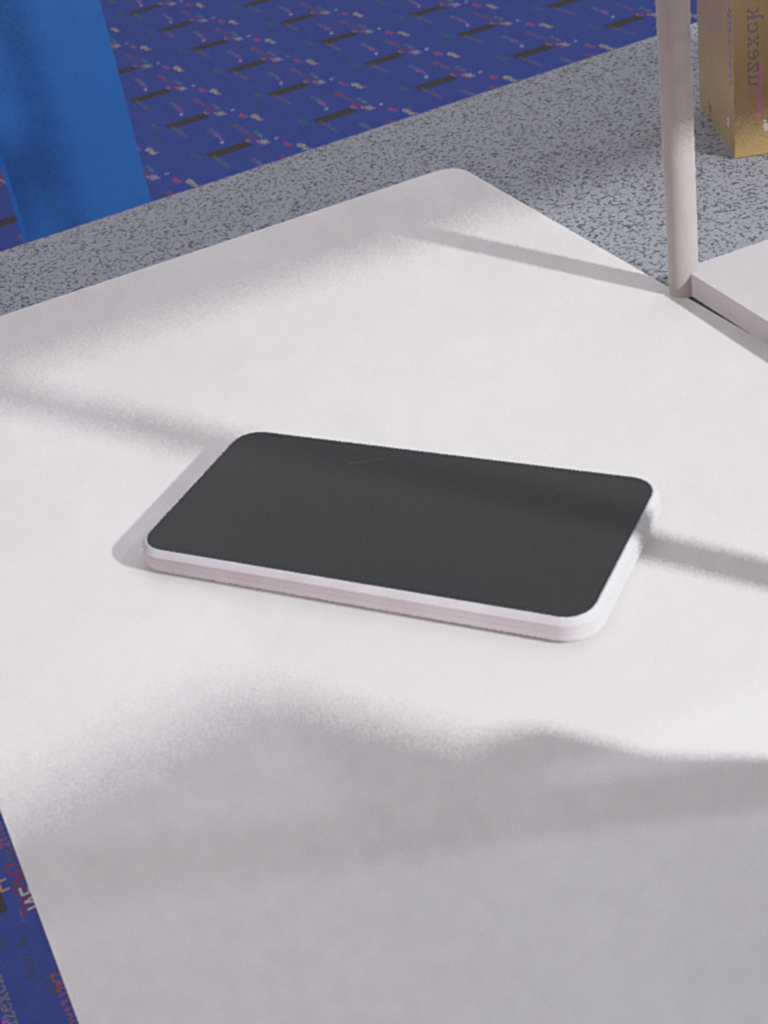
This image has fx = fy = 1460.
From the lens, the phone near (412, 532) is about 426 millimetres away.
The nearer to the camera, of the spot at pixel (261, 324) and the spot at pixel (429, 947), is the spot at pixel (429, 947).
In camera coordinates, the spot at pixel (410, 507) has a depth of 436 millimetres.
